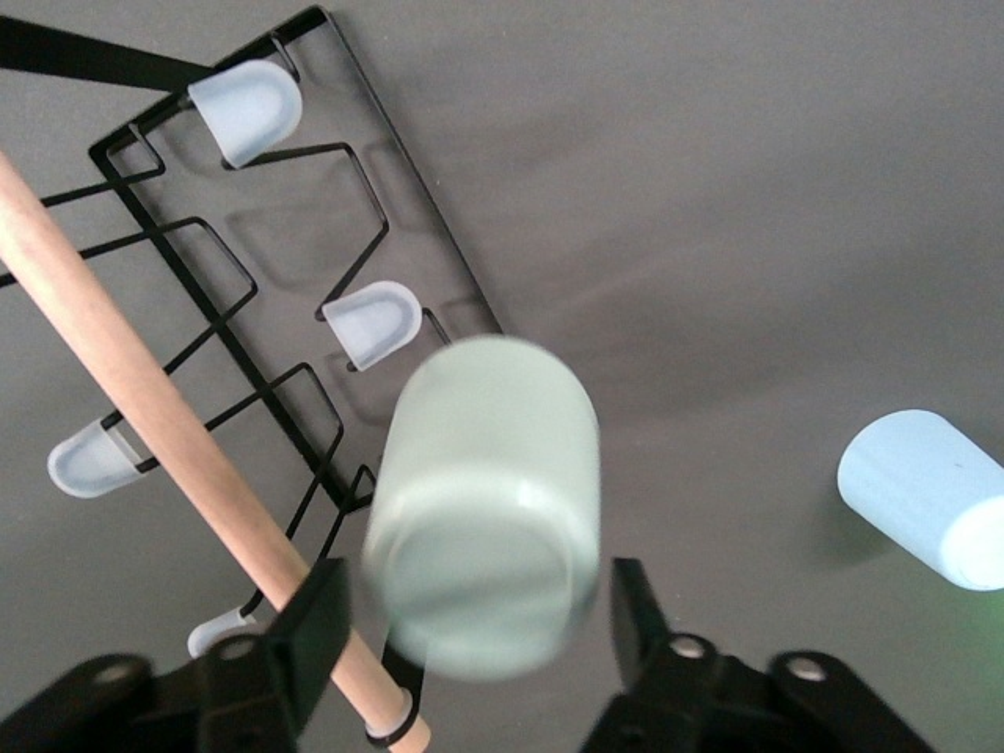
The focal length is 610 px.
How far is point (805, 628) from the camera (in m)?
0.419
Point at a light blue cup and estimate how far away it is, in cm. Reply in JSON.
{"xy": [924, 494], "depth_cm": 31.3}
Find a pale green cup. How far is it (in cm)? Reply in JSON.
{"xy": [488, 526], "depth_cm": 13.0}
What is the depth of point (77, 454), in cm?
17.0
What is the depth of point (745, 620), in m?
0.413
